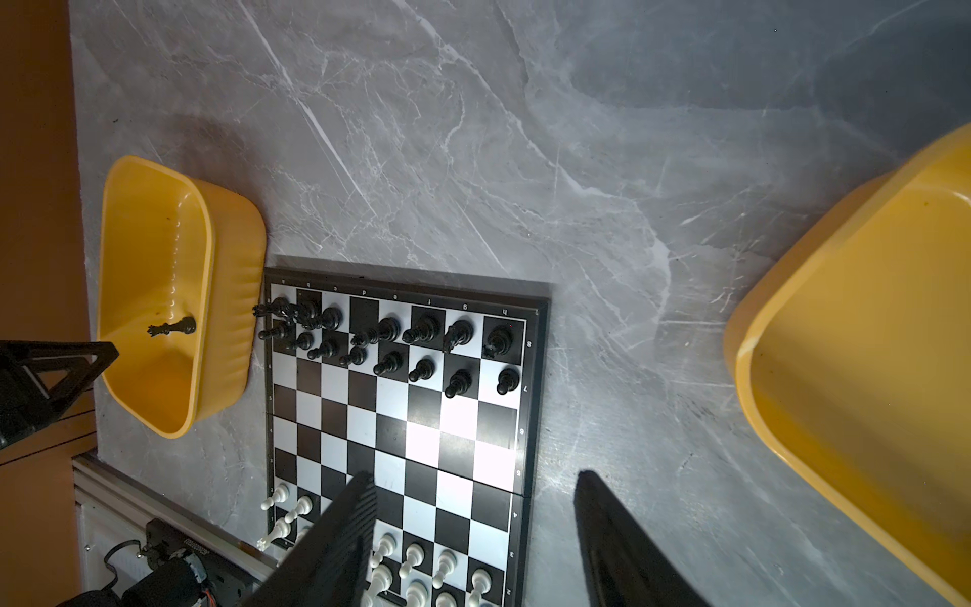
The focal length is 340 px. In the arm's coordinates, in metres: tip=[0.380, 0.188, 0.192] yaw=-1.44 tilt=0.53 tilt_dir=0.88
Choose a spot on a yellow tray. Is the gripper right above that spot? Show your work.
Yellow tray: pixel (847, 334)
Going straight down, the gripper lands at: (558, 345)
Error right in the picture ≈ 0.163 m
Error up in the picture ≈ 0.020 m
Picture right, in the arm's axes = (cos(yaw), sin(yaw)) = (cos(-1.44), sin(-1.44)) = (0.130, -0.991)
Picture up, in the arm's axes = (-sin(yaw), cos(yaw)) = (0.991, 0.130)
Move = error right · picture right + error up · picture up = 0.163 · (0.130, -0.991) + 0.020 · (0.991, 0.130) = (0.041, -0.159) m
New position = tip + move = (0.380, 0.188) + (0.041, -0.159) = (0.421, 0.029) m
Distance to move = √(0.041² + (-0.159)²) = 0.164 m
Lined up (within 0.02 m)? 0.164 ≥ 0.02, so no
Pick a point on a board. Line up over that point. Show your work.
Board: pixel (446, 453)
Going straight down, the gripper lands at: (558, 345)
Error right in the picture ≈ -0.086 m
Error up in the picture ≈ -0.089 m
Picture right, in the arm's axes = (cos(yaw), sin(yaw)) = (cos(-1.44), sin(-1.44)) = (0.130, -0.991)
Picture up, in the arm's axes = (-sin(yaw), cos(yaw)) = (0.991, 0.130)
Move = error right · picture right + error up · picture up = -0.086 · (0.130, -0.991) + (-0.089) · (0.991, 0.130) = (-0.099, 0.074) m
New position = tip + move = (0.380, 0.188) + (-0.099, 0.074) = (0.281, 0.262) m
Distance to move = √((-0.099)² + 0.074²) = 0.124 m
Lined up to begin with (within 0.02 m)? 0.124 ≥ 0.02, so no
